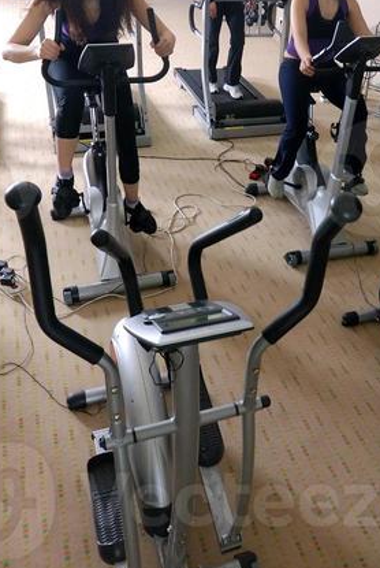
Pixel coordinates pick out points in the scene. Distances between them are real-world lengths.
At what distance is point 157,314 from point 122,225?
1469mm

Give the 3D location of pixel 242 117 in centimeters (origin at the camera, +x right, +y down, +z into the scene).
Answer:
(39, -121, 424)

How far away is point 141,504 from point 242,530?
0.35 meters

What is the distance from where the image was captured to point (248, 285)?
9.34ft

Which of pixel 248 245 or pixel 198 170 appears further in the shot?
pixel 198 170

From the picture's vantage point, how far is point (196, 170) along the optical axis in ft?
12.6

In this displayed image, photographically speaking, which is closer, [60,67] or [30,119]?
[60,67]

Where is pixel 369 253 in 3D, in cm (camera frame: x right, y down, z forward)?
(93, -16, 306)

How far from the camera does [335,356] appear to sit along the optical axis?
8.13 ft

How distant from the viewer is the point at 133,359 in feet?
6.15

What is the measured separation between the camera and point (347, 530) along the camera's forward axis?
1898 mm

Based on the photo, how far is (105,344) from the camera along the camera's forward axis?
251 centimetres

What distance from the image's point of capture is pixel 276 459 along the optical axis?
6.87 feet

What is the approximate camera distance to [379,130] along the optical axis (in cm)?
446

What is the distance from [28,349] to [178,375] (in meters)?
1.38

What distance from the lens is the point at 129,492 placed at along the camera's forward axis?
1433mm

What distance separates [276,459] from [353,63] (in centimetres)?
156

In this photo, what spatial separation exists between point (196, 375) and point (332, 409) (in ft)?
3.72

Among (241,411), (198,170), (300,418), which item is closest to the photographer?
(241,411)

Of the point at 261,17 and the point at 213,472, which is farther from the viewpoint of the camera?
the point at 261,17

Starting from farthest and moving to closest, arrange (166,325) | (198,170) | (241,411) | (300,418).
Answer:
(198,170) → (300,418) → (241,411) → (166,325)

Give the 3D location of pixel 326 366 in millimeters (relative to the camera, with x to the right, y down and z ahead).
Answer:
(548, 313, 2437)

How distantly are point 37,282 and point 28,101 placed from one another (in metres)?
4.03
